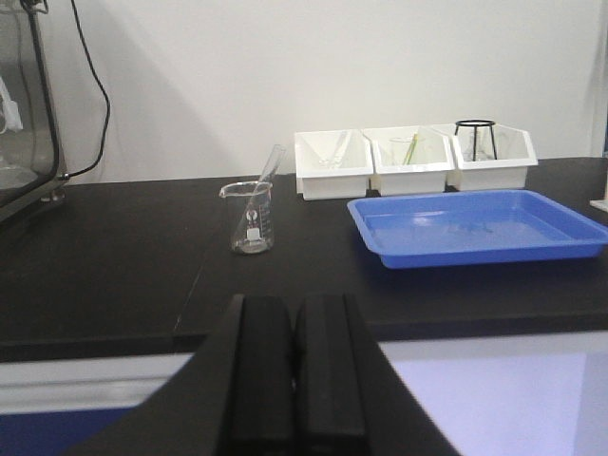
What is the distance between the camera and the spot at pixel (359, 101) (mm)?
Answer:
Close to 1164 millimetres.
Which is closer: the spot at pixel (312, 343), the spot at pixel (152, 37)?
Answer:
The spot at pixel (312, 343) is closer to the camera.
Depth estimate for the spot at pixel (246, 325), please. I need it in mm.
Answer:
Around 103 millimetres.
